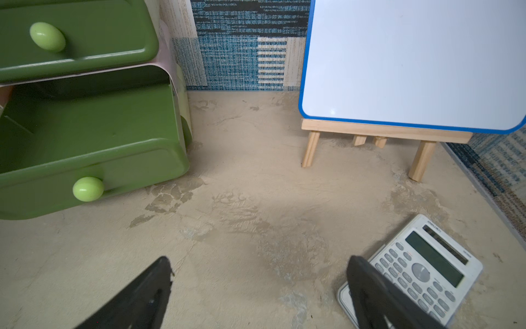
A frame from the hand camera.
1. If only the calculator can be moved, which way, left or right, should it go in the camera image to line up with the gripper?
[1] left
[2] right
1
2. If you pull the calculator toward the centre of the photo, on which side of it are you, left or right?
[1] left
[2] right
1
